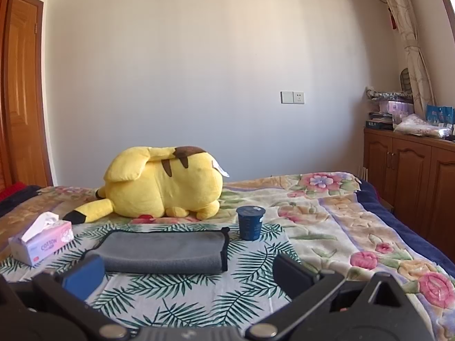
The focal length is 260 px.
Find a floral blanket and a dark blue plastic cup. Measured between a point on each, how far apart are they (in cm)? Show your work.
Floral blanket: at (330, 231), depth ~ 61.3 cm
Dark blue plastic cup: at (250, 215), depth ~ 56.0 cm
Gap across the image ~ 25.1 cm
Depth gap = 61.3 - 56.0 = 5.3 cm
Distance = sqrt(gap across the image**2 + depth gap**2) = sqrt(25.1**2 + 5.3**2) = 25.7 cm
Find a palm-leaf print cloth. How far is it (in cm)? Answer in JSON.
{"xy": [236, 298], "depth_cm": 38.7}
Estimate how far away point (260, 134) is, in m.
1.688
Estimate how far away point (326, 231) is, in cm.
61.6
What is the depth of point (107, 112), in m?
1.782
